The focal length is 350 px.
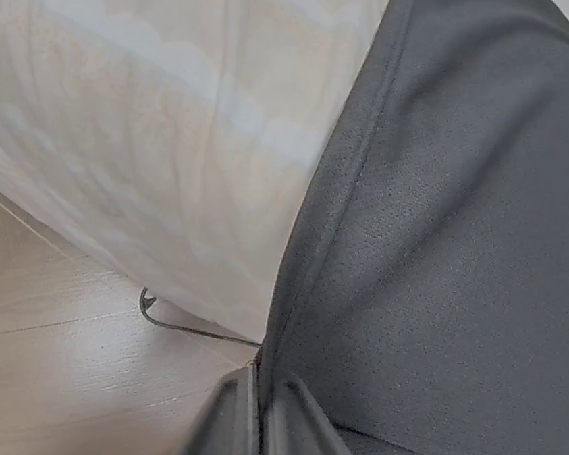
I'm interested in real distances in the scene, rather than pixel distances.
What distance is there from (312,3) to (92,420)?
54.9cm

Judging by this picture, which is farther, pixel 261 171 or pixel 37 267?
pixel 37 267

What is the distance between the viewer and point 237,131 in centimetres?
12.7

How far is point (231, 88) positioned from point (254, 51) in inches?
0.87

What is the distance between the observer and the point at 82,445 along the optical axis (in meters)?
0.405

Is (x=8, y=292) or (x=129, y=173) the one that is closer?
(x=129, y=173)

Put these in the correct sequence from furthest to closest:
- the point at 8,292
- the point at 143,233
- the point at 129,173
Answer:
1. the point at 8,292
2. the point at 143,233
3. the point at 129,173

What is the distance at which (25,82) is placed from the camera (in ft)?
0.397

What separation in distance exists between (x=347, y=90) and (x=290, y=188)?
0.178 feet

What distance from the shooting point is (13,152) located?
0.591ft

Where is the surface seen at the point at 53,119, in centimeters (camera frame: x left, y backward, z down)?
(10.2, -13.2, -4.6)

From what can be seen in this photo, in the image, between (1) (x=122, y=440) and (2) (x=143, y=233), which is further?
(1) (x=122, y=440)

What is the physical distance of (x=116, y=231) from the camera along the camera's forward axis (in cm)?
19.8

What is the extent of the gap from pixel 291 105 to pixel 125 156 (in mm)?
71

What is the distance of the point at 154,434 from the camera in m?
0.449

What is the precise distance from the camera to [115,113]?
0.124 meters

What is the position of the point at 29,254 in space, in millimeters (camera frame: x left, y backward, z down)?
(371, -439, 46)

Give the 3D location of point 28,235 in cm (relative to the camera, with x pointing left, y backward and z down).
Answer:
(37.9, -44.4, 1.8)

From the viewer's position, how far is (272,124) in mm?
130

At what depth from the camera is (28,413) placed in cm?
38.7

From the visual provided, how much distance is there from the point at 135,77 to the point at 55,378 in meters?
0.480

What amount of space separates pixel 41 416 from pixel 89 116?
1.590ft

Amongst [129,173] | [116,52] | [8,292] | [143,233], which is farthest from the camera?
[8,292]
